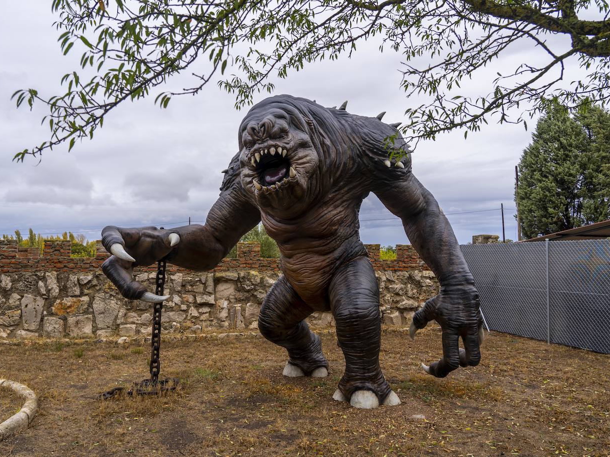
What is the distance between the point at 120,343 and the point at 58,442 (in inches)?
148

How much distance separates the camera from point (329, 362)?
4737mm

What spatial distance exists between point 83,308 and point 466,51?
5835 mm

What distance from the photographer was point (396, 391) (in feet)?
10.9

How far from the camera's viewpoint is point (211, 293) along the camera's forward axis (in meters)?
6.82

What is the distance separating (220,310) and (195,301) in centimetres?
38

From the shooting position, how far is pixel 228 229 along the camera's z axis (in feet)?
11.1

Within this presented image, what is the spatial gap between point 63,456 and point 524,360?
14.6ft

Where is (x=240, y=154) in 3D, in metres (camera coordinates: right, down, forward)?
(-0.37, -0.43, 2.78)

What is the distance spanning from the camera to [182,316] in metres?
6.73

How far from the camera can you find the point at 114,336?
6.36 metres

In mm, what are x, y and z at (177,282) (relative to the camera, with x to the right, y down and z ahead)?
(-1789, 750, 6716)

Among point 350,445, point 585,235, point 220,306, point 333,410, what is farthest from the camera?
point 585,235

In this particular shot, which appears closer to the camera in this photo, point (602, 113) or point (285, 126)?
point (285, 126)

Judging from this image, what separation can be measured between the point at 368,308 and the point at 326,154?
915 mm

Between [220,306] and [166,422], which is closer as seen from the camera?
[166,422]

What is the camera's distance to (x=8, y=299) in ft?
20.5

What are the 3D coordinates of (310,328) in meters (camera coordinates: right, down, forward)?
(0.09, 1.47, 7.14)

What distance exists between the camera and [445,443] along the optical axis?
2392 mm

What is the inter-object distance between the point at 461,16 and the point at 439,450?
89.2 inches

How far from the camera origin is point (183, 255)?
333cm

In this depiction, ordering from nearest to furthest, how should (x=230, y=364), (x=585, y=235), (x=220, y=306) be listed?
(x=230, y=364)
(x=220, y=306)
(x=585, y=235)

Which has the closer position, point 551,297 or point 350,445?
point 350,445
